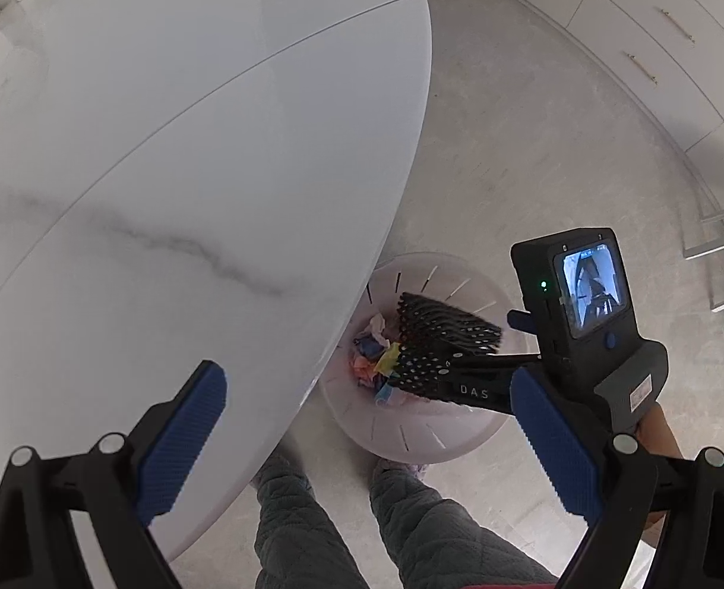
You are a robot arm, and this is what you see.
Measured from the camera, the bin seen at (420, 449) is 427 millimetres away.
The z-distance from the camera to point (89, 340) is 186 millimetres.
The vector from point (89, 340) to the white marble table seen at (138, 151) has a length of 134 millimetres.
The picture puts the white marble table seen at (138, 151) at a depth of 209 millimetres.
The camera is separated from point (344, 201) by 207 millimetres.
